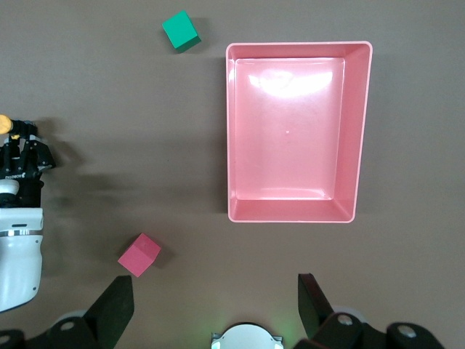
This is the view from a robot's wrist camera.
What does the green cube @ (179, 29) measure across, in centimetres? around 4.8 centimetres
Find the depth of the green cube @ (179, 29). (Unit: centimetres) around 50.7 centimetres
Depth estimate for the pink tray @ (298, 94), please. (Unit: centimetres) around 57.3 centimetres
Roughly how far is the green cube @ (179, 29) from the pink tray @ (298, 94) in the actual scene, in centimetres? around 25.9 centimetres
